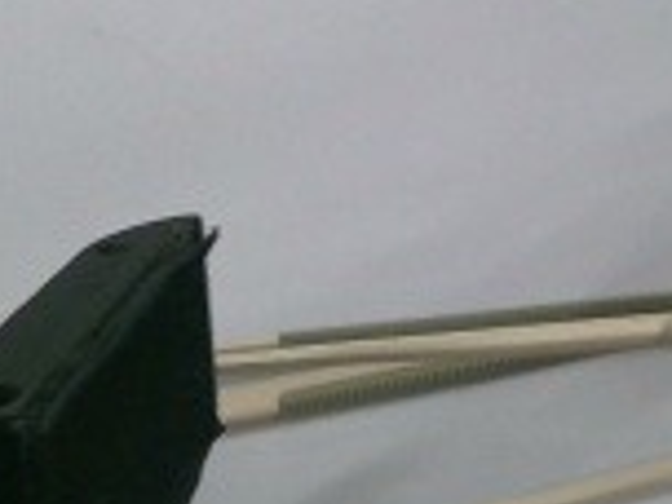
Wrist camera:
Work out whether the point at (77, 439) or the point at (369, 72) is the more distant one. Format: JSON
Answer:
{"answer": "point at (369, 72)"}
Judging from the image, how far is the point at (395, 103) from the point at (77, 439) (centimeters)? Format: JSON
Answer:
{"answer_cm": 33.1}
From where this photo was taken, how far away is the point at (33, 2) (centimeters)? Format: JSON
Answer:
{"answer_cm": 44.2}
